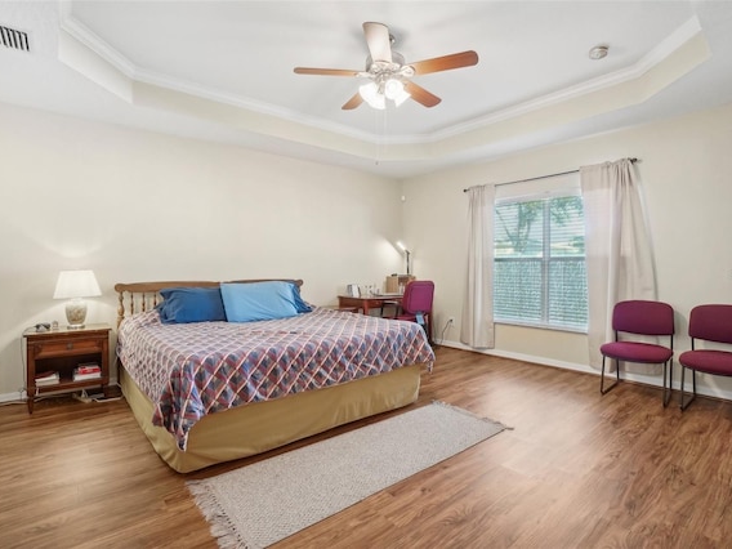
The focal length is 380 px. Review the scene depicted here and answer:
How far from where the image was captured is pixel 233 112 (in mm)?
3720

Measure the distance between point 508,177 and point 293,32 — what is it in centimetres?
316

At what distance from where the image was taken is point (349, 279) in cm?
541

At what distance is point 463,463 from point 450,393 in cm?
124

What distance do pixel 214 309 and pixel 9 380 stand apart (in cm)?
170

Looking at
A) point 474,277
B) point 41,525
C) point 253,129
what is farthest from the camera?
point 474,277

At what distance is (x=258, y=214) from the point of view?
4521 millimetres

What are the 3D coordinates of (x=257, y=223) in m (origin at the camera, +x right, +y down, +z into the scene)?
(-1.31, -0.61, 4.51)

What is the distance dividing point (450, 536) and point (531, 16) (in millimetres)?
3061

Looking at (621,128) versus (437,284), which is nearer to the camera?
(621,128)

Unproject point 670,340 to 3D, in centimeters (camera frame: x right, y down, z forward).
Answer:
(280, 61, 351)

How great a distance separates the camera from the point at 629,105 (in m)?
3.31

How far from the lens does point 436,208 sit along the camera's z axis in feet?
18.4

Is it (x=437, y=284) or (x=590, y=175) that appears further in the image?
(x=437, y=284)

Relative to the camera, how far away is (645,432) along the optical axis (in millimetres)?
2650

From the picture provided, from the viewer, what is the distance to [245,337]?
2717 mm

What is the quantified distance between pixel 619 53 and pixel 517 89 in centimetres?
82

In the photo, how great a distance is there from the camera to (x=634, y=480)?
2.06 meters

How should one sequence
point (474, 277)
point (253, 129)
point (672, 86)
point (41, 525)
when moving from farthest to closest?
1. point (474, 277)
2. point (253, 129)
3. point (672, 86)
4. point (41, 525)

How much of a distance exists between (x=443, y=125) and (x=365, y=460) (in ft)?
12.4

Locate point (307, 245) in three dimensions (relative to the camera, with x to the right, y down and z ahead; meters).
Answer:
(-0.77, -0.38, 4.95)

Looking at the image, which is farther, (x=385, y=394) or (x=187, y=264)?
(x=187, y=264)

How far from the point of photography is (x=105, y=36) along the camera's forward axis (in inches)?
106
